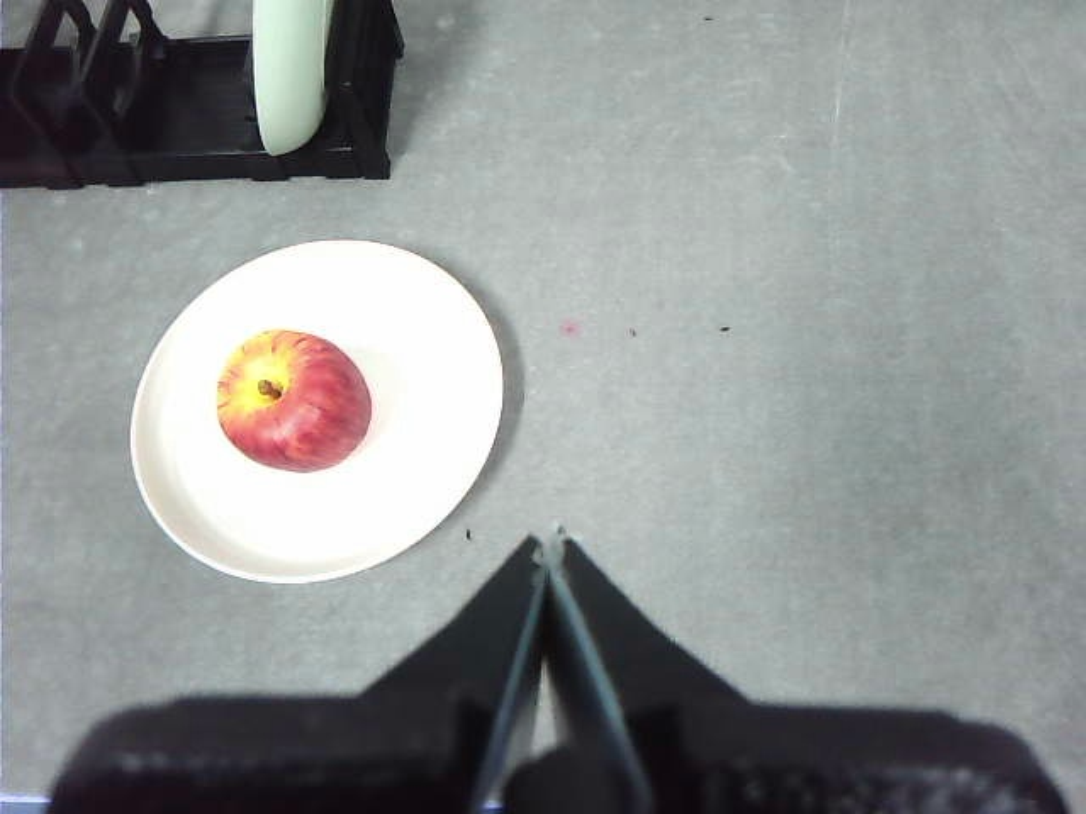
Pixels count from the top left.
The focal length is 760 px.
1. The apple: how wide? I need it in millimetres. Roughly is fine.
73
2. To pick up the plate, how wide is it across? I need it in millimetres. Roughly is fine.
200
3. Give an estimate of the distance between the apple at (x=296, y=407) and the plate at (x=265, y=524). I need it in millimetres. Roughly is fine.
82
